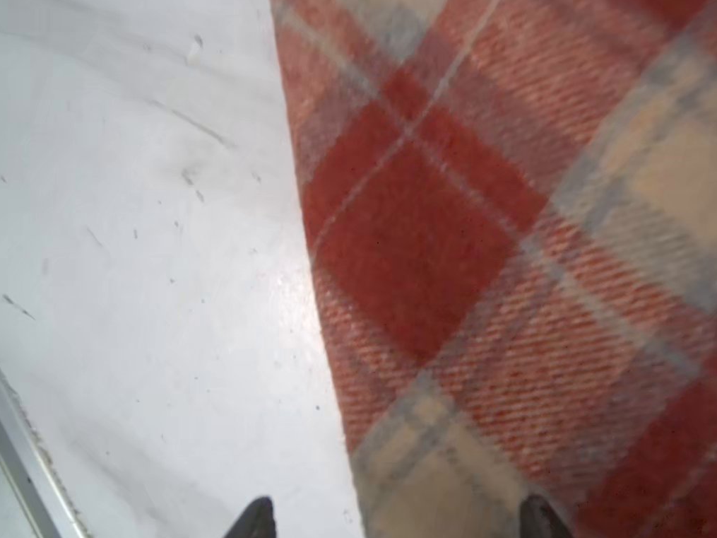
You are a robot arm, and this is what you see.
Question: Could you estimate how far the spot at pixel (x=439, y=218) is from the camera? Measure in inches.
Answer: around 4.5in

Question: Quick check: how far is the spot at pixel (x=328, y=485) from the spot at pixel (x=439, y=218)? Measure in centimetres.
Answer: around 7.8cm

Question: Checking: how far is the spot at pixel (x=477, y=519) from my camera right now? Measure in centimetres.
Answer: around 11.2cm

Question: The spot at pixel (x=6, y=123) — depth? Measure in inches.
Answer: around 7.5in

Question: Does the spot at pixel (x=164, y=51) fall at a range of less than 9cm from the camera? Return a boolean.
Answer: false

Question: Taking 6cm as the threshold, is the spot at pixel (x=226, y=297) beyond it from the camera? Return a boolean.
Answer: true

